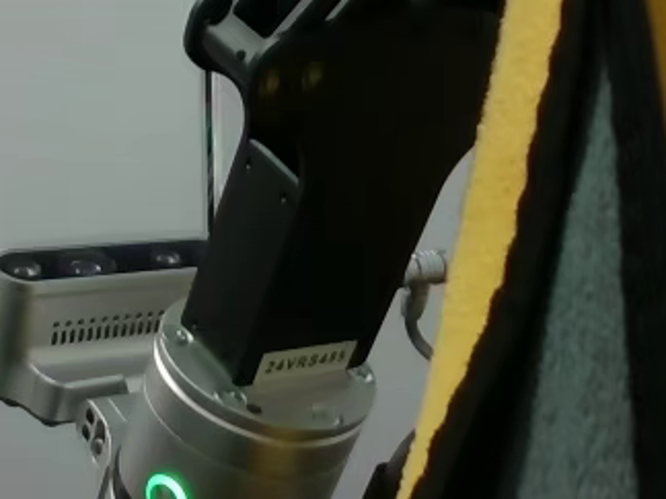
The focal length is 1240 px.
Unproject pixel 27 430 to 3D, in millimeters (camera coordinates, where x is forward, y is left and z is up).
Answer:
(634, 158, -94)

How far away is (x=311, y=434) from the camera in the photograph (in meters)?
0.302

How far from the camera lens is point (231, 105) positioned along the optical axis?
0.663 metres

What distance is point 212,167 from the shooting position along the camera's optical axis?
2.168 ft

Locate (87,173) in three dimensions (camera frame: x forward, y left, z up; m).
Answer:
(0.650, 0.129, 0.040)

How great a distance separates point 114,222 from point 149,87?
75mm

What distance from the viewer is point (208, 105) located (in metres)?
0.662

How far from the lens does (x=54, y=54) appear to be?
2.148ft

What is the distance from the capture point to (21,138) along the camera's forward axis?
2.126 feet

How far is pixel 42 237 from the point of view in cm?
64.1

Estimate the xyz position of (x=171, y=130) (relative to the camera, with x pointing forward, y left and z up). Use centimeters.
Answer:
(65.8, 8.6, 6.3)

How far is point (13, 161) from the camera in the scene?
2.120 feet

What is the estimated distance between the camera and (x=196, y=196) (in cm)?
65.6
